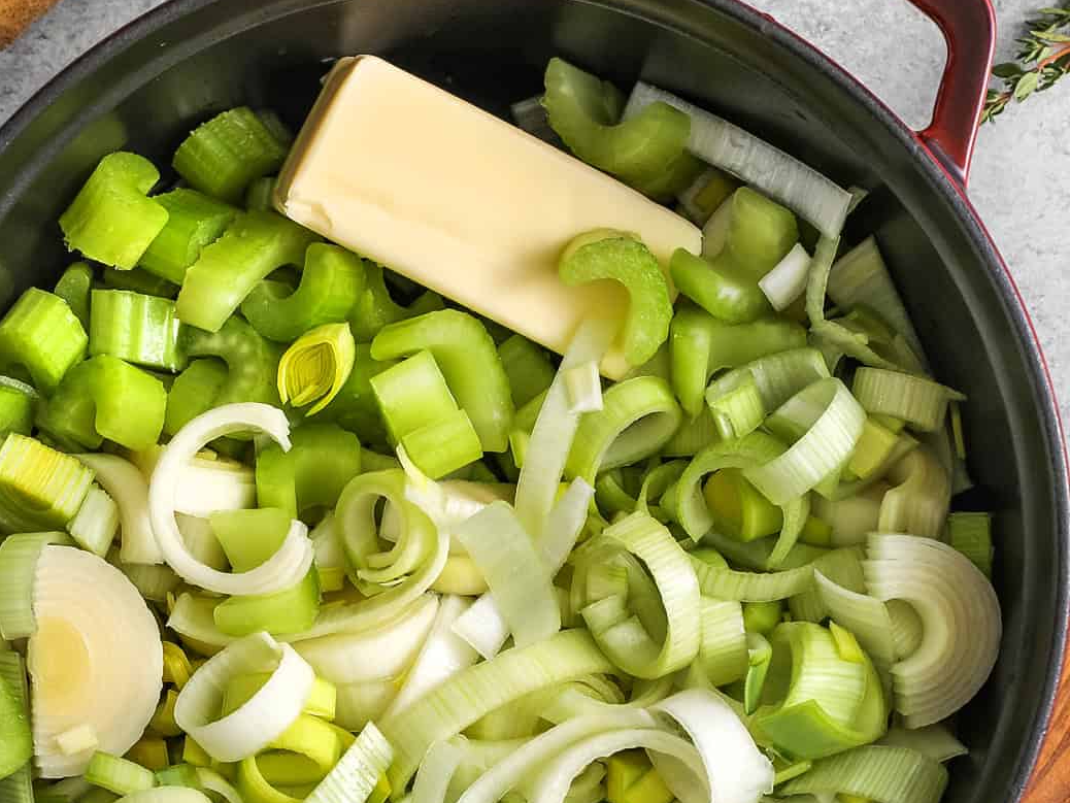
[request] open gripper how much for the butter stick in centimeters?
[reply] 4.2
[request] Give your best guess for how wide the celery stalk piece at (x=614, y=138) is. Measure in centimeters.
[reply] 2.0
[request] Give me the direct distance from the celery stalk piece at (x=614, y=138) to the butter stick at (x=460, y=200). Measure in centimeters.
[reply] 4.2
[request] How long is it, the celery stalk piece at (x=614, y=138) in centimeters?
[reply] 4.2
